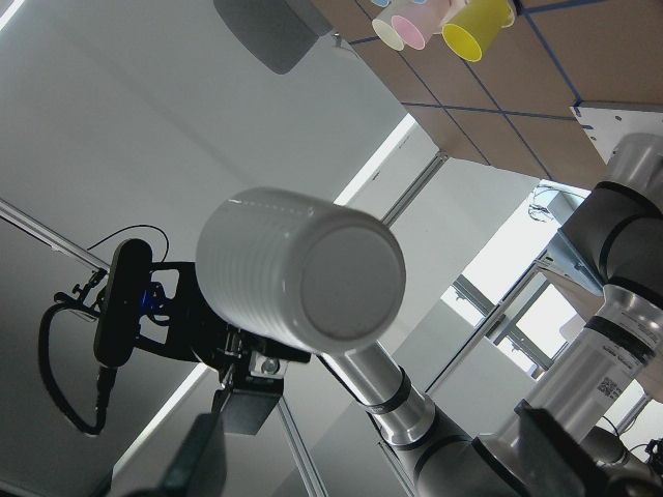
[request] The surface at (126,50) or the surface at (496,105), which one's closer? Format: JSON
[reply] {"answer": "surface at (496,105)"}
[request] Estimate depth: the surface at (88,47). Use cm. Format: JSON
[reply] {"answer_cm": 216}
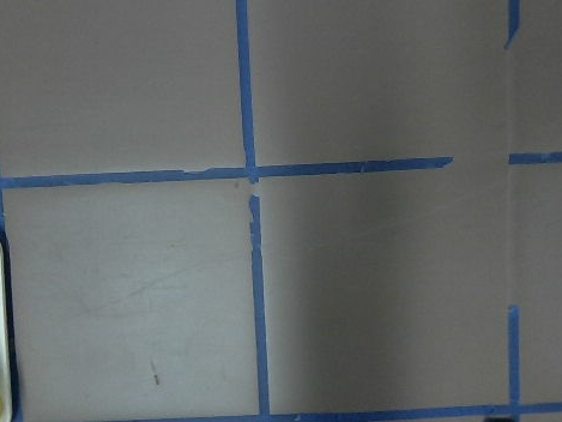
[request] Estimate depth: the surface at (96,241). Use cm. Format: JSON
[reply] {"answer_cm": 52}
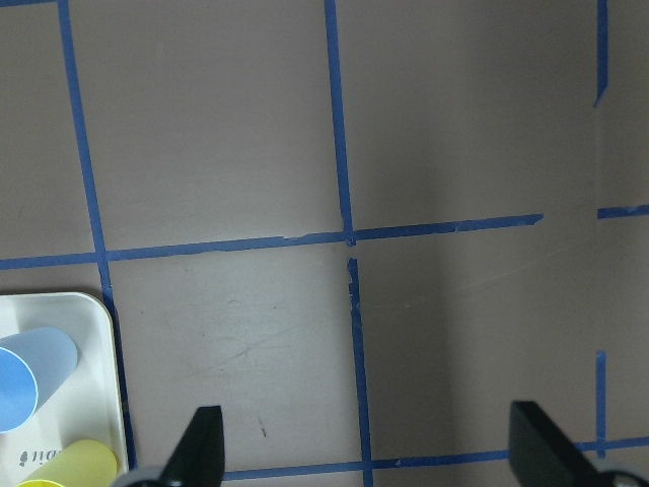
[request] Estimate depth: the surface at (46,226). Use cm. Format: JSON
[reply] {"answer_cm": 45}
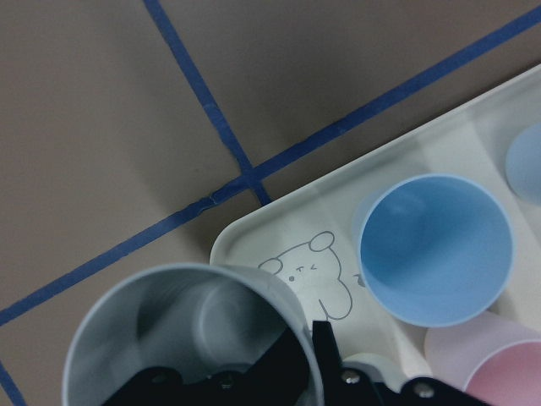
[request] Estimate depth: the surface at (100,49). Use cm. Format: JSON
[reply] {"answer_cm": 27}
